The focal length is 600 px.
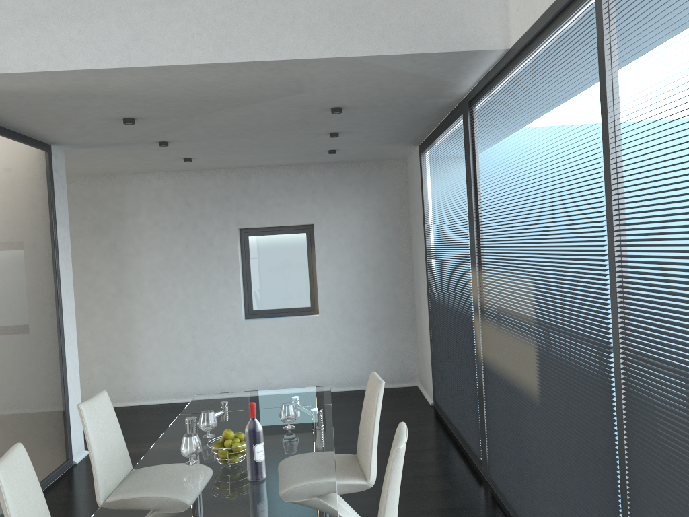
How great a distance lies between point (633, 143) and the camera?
2002 mm

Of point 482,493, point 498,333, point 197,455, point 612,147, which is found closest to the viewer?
point 612,147

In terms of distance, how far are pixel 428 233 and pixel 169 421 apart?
3307 millimetres

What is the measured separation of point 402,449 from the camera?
2.19m

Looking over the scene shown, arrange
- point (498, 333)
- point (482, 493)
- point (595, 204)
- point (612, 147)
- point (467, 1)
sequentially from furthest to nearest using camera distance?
point (482, 493), point (498, 333), point (467, 1), point (595, 204), point (612, 147)

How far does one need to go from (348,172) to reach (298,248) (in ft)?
3.61

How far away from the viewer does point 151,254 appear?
6978 mm

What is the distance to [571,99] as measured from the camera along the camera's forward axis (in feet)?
8.26

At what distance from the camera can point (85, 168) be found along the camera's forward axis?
6352 mm

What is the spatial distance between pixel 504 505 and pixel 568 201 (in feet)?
7.12

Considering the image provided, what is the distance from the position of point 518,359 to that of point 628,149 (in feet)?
5.23

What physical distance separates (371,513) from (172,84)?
290cm

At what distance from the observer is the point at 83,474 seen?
4.81 metres

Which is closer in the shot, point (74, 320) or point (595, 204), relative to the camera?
point (595, 204)

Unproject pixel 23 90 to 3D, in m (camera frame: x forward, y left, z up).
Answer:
(3.40, 1.83, 0.96)

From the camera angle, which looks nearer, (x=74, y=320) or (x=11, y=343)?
(x=11, y=343)

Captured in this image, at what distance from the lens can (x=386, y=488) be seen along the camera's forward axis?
217 centimetres

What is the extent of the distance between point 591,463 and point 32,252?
4.12m

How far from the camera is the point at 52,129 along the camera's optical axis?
4427mm

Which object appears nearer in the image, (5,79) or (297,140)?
(5,79)

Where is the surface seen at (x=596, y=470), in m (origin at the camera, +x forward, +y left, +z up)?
(2.44, -1.03, -0.87)

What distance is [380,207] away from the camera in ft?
23.2

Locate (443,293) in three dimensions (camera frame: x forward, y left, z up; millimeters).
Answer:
(5416, -901, -321)
